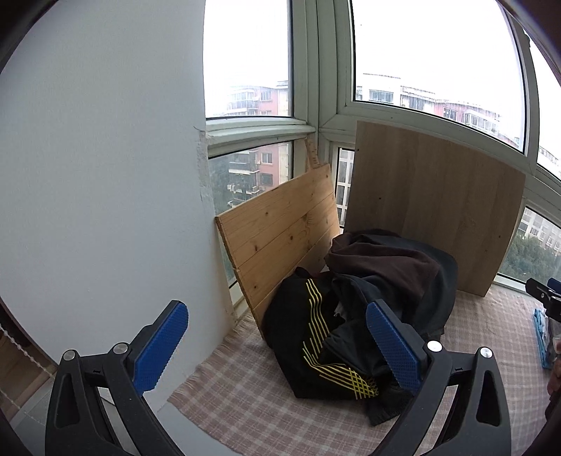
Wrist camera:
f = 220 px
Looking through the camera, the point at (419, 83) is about 39.5 cm away.
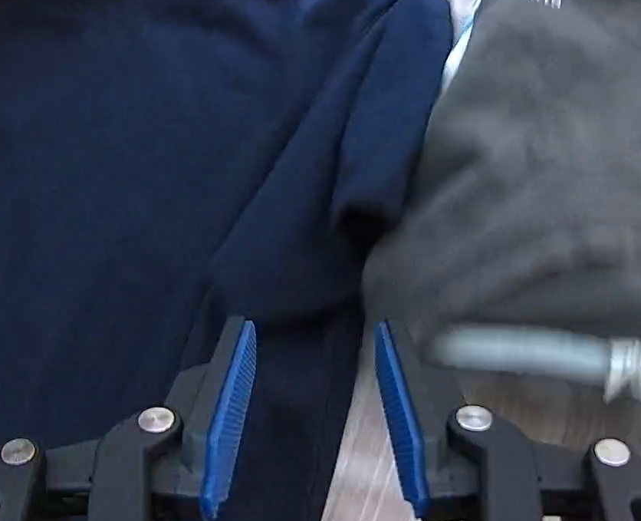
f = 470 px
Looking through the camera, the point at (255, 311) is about 21.9 cm away.
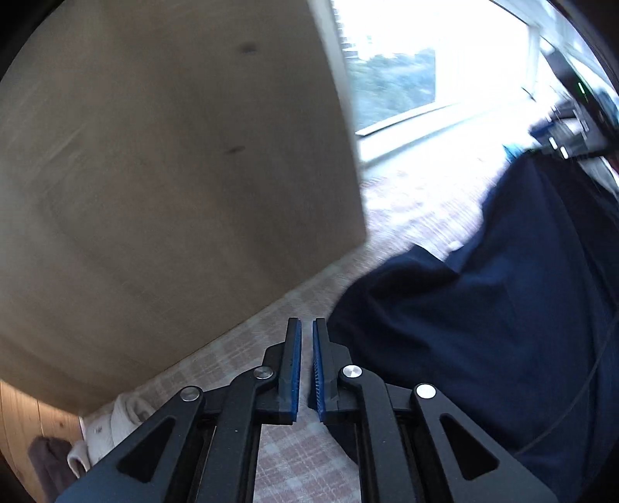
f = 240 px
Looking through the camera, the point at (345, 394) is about 6.9 cm away.
